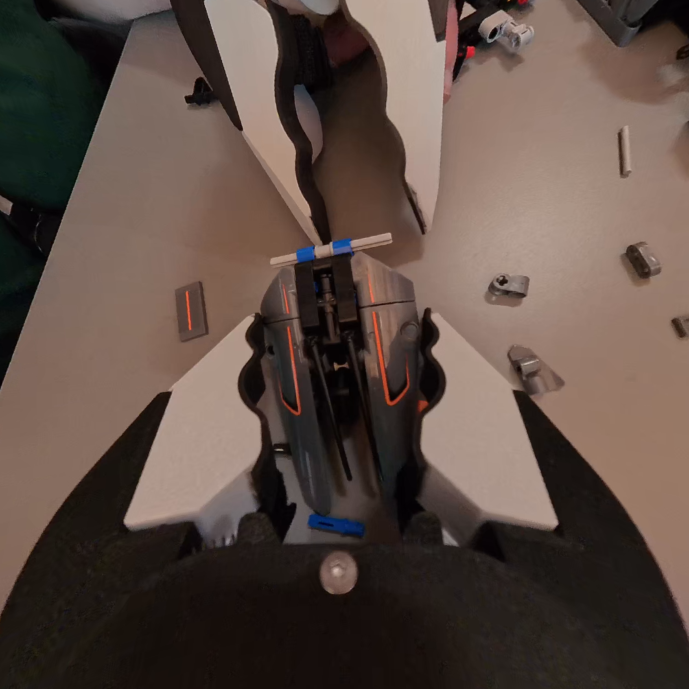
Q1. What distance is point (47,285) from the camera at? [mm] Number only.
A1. 215

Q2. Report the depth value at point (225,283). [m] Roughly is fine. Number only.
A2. 0.18

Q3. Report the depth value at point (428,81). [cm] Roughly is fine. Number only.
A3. 12

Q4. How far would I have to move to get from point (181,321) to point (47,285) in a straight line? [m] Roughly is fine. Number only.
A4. 0.11

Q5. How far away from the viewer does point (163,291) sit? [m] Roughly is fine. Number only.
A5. 0.19

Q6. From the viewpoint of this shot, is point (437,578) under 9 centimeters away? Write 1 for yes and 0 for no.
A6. 1

